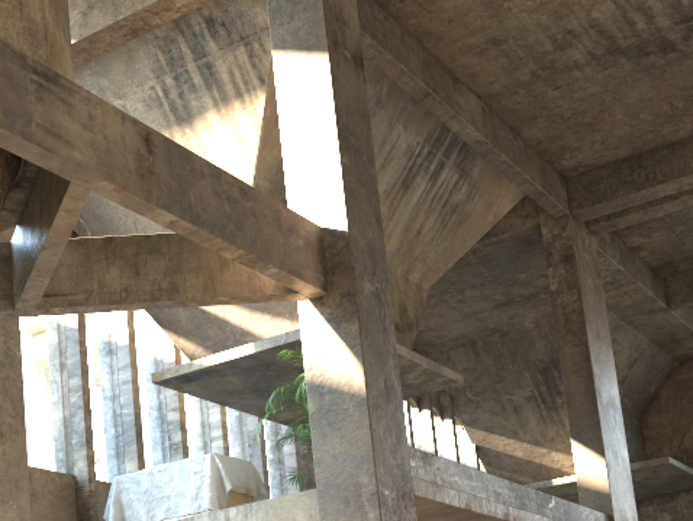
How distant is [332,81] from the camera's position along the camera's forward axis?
1245 cm

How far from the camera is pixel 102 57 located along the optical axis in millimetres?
14635

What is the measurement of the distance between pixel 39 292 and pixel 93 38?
426cm

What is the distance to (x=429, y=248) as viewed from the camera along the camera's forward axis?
17.8 meters

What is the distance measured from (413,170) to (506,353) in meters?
7.95

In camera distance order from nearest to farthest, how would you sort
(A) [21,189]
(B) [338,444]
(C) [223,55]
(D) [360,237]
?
(A) [21,189] < (B) [338,444] < (D) [360,237] < (C) [223,55]

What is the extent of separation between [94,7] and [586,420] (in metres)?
8.56

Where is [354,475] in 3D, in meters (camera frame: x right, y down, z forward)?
(0.08, 1.87, 11.15)

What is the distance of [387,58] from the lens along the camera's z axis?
14444 millimetres

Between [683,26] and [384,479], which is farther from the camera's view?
[683,26]

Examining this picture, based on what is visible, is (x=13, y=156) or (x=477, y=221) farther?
(x=477, y=221)

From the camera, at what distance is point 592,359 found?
18.2 m

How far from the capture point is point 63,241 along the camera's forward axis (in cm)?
1005

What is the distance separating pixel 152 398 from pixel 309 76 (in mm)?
45149

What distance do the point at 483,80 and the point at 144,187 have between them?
7.50 meters

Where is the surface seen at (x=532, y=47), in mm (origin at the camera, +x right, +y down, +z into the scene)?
(2121, -2383, 15710)

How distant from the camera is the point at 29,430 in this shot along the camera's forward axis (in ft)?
202

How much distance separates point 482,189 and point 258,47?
17.0 feet

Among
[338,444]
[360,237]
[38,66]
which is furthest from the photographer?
[360,237]

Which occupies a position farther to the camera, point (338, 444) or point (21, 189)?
point (338, 444)

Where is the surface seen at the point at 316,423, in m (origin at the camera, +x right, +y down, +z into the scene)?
(-0.26, 1.45, 11.49)

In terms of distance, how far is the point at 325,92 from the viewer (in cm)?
1244

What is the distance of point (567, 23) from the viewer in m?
15.3
